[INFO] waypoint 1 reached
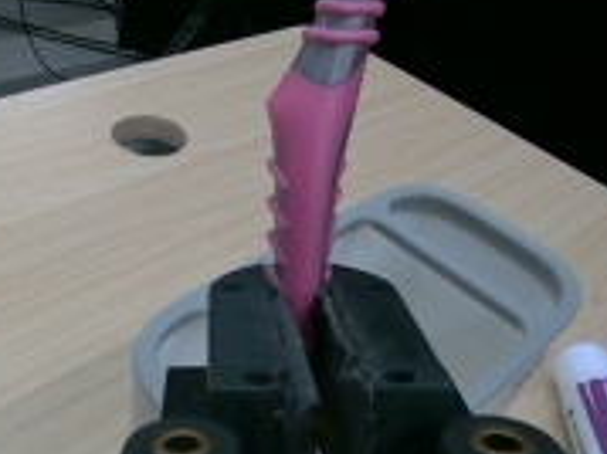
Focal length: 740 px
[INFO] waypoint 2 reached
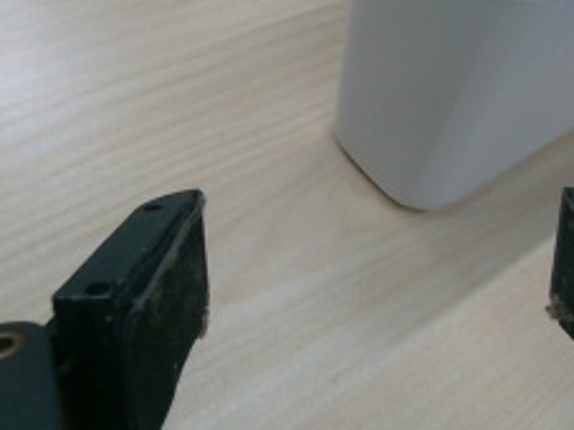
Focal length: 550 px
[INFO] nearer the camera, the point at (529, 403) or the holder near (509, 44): the holder near (509, 44)
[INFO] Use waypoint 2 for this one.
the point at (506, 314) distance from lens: 20.9 cm
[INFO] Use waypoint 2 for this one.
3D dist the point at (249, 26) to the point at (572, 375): 23.0 cm
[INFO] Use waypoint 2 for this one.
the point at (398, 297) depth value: 21.0 cm
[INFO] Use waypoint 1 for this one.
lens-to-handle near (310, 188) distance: 9.8 cm
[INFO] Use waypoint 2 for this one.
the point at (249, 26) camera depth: 29.9 cm
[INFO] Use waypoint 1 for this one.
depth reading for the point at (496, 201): 49.8 cm
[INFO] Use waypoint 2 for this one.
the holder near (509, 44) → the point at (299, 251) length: 10.9 cm
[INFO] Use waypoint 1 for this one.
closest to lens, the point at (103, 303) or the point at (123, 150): the point at (103, 303)
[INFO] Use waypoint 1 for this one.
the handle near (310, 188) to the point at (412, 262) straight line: 16.2 cm
